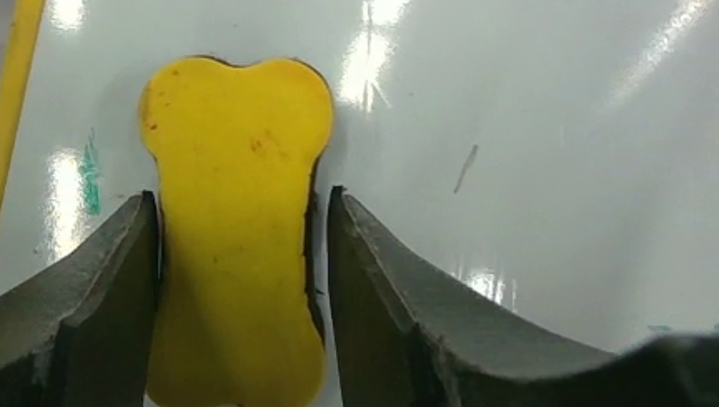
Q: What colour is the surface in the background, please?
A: Light grey or white.
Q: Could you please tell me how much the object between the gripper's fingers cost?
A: I can't tell from the photo.
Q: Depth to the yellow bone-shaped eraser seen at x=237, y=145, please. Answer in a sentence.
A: Relative to the camera, the yellow bone-shaped eraser seen at x=237, y=145 sits at a depth of 138 mm.
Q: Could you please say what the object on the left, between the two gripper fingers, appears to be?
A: A bone-shaped eraser.
